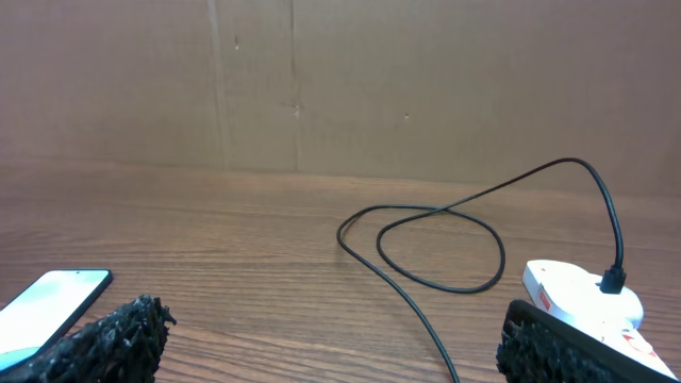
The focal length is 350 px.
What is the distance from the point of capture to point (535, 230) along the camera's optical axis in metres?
0.474

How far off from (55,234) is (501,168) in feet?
2.246

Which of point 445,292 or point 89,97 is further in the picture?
point 89,97

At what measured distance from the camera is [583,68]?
515 mm

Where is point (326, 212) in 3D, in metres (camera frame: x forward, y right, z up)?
(0.520, -0.017, -0.033)

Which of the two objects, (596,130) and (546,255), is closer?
(546,255)

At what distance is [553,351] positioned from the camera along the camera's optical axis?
75 millimetres

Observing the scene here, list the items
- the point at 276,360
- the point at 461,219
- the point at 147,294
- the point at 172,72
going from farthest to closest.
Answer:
the point at 172,72
the point at 461,219
the point at 147,294
the point at 276,360

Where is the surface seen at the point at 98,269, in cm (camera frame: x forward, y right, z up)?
(39.5, -27.6, -9.2)

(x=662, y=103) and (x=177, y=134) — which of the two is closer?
(x=662, y=103)

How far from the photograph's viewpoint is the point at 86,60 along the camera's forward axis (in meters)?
0.628

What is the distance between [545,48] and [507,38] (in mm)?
59

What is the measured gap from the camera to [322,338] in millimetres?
310

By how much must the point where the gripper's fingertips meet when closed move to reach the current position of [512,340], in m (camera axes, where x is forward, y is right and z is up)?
(-0.003, 0.047, -0.005)

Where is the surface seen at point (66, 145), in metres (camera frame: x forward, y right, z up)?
(0.709, -0.563, 0.093)

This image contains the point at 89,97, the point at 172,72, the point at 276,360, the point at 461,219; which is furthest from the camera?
the point at 89,97

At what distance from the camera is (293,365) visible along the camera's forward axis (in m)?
0.286

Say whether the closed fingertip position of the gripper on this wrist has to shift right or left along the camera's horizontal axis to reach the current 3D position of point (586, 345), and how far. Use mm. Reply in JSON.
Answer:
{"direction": "right", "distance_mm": 50}

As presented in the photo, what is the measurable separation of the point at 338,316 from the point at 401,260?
0.383 feet

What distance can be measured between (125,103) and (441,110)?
0.582 meters

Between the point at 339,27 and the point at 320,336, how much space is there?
454 mm

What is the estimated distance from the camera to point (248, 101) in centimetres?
61.5

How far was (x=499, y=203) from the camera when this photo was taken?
21.31 inches

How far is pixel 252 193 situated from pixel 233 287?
0.759 feet

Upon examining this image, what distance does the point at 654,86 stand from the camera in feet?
1.677

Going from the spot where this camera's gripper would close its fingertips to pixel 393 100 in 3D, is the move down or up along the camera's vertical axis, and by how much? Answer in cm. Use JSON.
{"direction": "up", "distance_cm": 18.4}

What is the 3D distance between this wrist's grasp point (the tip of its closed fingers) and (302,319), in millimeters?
253
